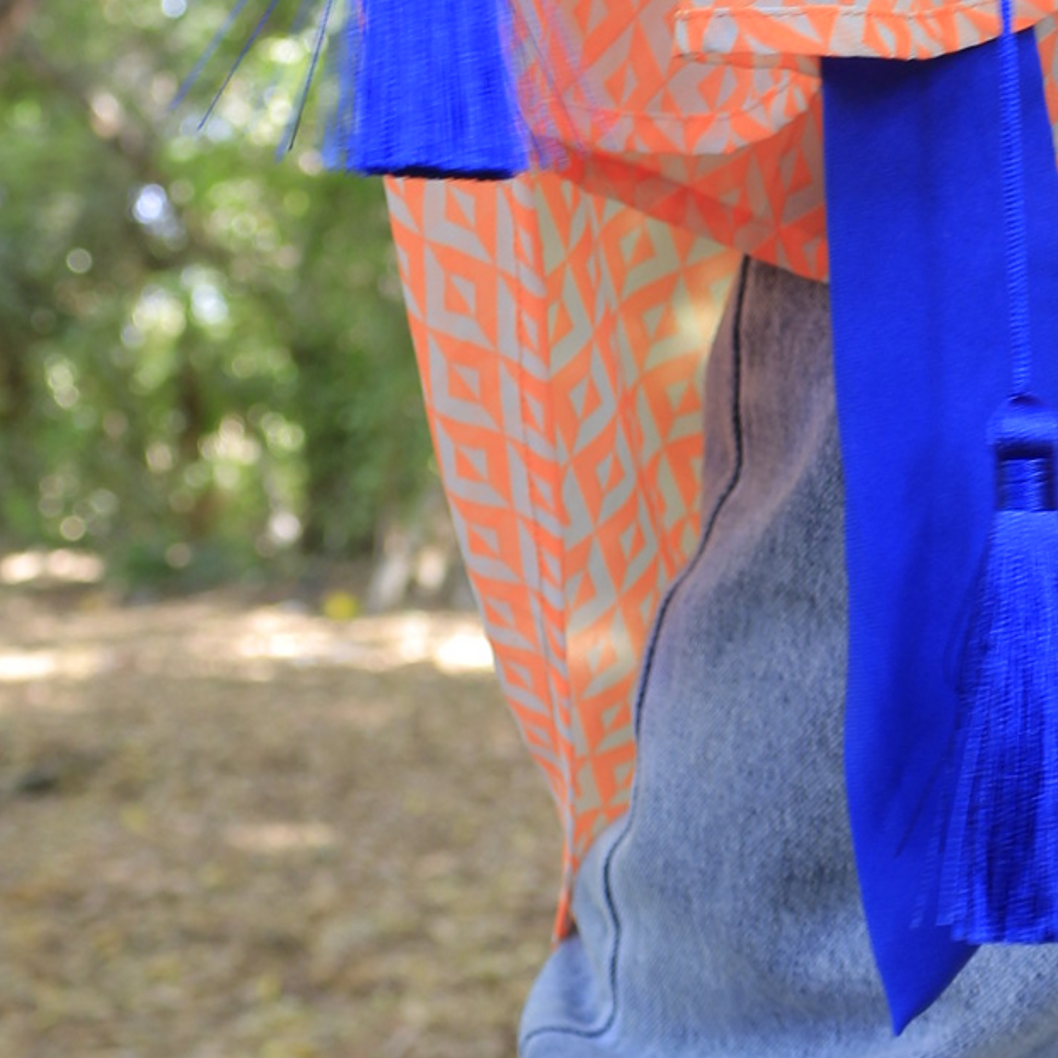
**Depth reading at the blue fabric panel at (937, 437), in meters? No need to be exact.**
I'd estimate 1.00 meters.

